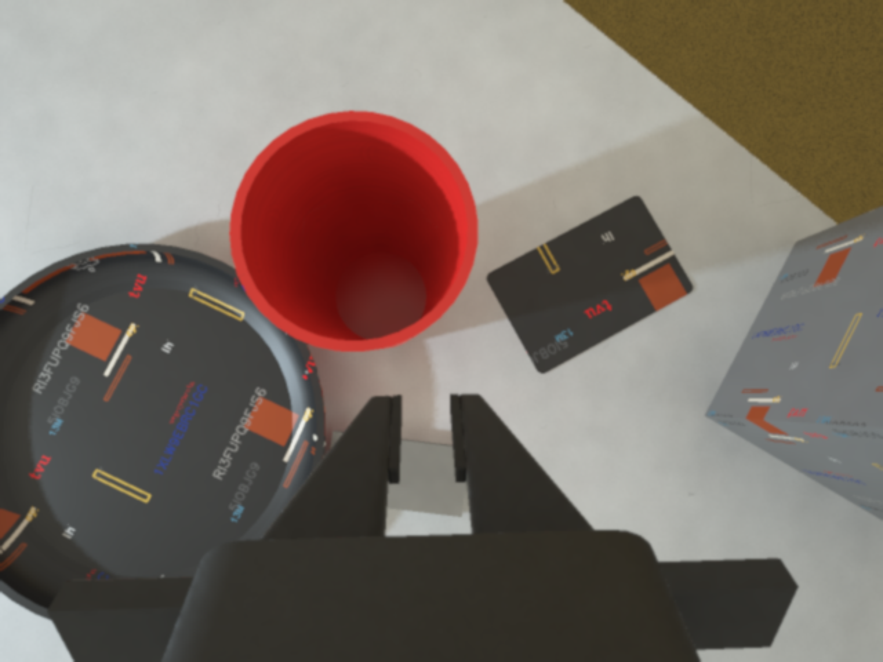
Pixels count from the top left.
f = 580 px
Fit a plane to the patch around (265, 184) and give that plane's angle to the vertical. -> 5 degrees.
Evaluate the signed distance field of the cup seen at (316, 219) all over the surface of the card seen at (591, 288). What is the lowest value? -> 2.6cm.
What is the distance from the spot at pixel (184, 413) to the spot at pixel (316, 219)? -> 11.4cm.
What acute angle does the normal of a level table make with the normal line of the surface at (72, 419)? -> 0 degrees.
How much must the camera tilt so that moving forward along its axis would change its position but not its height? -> 83 degrees.
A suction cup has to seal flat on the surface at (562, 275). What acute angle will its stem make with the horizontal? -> 90 degrees.
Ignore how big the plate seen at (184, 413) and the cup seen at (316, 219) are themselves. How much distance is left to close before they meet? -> 1.3cm.
